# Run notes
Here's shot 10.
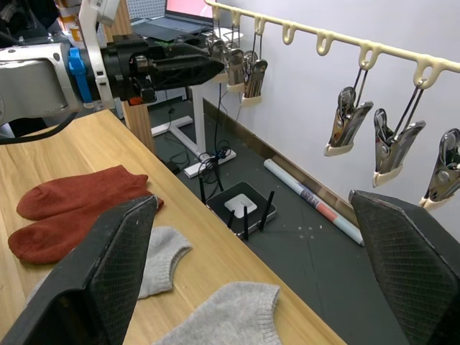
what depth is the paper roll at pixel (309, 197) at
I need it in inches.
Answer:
58.7
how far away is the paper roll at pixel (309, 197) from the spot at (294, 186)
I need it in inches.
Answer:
4.2
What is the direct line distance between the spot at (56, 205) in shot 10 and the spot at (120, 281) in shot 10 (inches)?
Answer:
16.2
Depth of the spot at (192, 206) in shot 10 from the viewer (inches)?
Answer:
16.9
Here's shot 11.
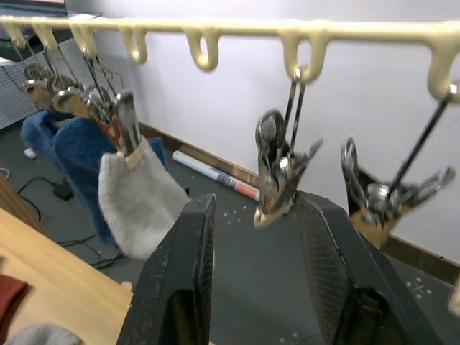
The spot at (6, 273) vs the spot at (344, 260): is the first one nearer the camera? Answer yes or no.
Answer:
No.
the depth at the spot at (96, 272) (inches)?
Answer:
12.5
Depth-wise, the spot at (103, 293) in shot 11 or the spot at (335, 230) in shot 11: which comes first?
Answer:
spot at (335, 230) in shot 11
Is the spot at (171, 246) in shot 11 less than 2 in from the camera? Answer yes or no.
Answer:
No.
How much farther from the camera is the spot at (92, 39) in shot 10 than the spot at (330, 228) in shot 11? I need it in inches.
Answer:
6.4
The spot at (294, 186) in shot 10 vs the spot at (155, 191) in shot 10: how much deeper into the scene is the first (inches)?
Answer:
43.5
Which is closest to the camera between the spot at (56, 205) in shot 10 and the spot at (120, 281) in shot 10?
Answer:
spot at (120, 281) in shot 10
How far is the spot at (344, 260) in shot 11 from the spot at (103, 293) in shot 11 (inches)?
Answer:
12.3
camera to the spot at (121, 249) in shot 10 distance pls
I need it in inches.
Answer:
2.8
